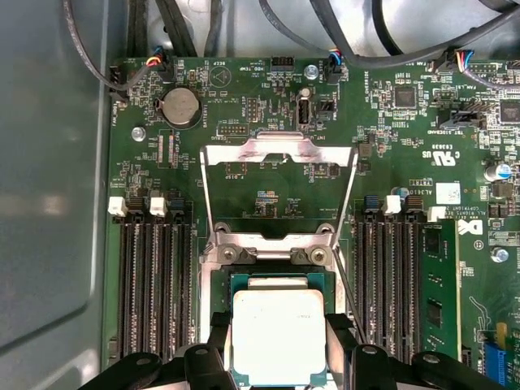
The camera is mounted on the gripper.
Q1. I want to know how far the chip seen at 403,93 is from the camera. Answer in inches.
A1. Its depth is about 6.9 in.

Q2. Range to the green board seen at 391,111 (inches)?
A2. Estimated at 6.9 in.

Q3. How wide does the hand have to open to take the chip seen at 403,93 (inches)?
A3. 0.5 in

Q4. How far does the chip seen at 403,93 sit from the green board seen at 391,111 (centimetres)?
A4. Roughly 1.2 cm in a straight line.

